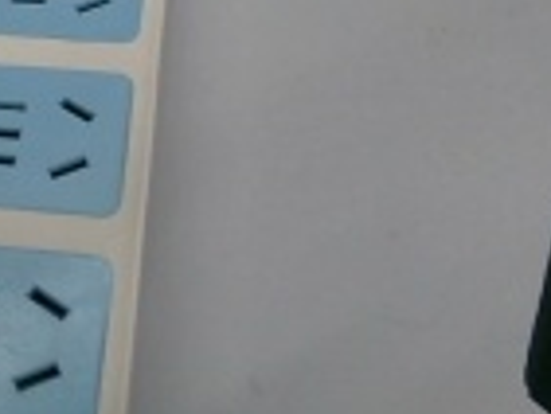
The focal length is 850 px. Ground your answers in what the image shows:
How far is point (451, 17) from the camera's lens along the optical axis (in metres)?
0.23

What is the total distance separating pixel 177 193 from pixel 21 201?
4.7 cm

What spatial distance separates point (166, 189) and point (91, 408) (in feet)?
0.22

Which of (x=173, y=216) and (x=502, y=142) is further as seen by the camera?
(x=502, y=142)

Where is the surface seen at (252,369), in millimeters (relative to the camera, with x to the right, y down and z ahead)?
(-5, 33, 176)

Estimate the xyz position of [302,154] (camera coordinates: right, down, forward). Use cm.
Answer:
(0.5, -1.2, 20.4)

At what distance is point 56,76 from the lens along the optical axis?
6.69 inches

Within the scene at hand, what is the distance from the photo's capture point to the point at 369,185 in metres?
0.20

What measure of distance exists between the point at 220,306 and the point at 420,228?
48 millimetres

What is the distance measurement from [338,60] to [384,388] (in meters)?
0.08

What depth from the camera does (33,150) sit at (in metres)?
0.16

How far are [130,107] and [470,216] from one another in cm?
8.0

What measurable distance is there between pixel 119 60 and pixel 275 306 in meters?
0.06

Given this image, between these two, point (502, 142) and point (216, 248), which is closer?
point (216, 248)

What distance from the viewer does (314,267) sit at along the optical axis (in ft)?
0.62

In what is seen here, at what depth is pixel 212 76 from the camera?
212mm

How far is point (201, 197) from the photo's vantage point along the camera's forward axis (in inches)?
7.65

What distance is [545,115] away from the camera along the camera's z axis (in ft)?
0.72

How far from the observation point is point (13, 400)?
136mm

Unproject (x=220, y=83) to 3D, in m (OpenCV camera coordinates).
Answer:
(-0.014, -0.030, 0.211)
